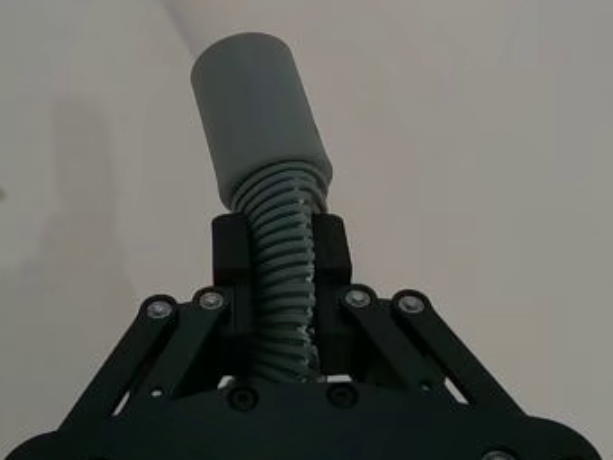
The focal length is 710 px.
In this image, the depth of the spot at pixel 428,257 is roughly 37.9 centimeters.
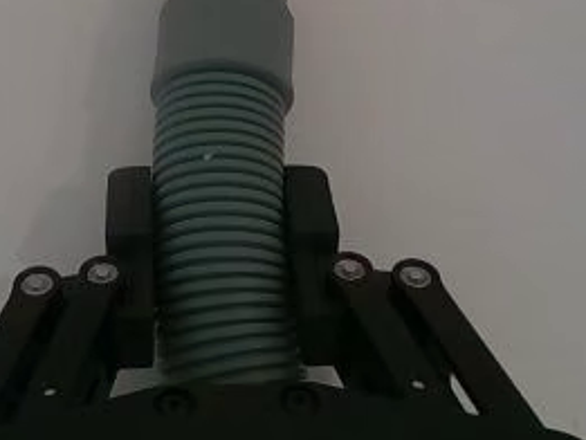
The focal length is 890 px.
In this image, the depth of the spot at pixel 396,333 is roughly 13.6 centimeters.
